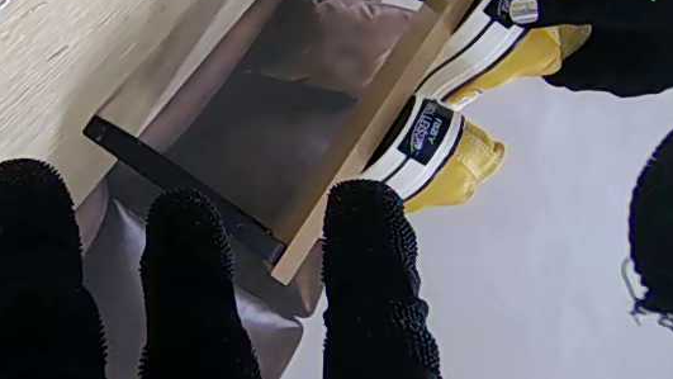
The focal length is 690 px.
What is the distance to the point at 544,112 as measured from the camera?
0.88m

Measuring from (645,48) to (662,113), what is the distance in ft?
1.93

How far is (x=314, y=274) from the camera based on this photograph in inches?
25.53

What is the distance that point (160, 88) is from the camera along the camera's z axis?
0.60 m

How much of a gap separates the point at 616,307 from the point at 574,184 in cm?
13.8

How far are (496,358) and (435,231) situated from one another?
0.13 meters

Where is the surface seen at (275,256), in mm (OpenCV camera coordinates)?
(-42, 44, 464)

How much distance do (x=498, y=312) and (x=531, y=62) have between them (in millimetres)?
347

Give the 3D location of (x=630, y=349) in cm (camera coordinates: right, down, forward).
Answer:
(27.5, 15.3, 76.6)

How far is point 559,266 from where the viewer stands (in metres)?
0.78

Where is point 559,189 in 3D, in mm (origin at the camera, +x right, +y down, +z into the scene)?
(233, -2, 832)

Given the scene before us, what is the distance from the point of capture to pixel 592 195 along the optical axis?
2.772 ft

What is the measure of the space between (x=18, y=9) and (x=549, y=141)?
71.0 centimetres

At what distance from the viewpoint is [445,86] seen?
0.45m

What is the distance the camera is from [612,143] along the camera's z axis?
2.944ft

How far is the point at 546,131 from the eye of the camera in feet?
2.84

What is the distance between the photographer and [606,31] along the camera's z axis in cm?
42.2

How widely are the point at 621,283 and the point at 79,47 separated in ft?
2.12
